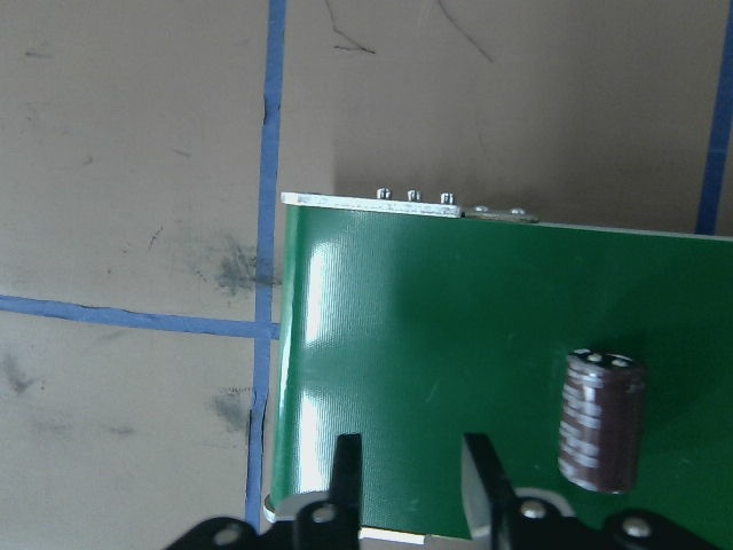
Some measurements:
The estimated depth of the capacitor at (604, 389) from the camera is 0.213 metres.
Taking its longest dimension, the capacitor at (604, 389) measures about 0.056 metres.
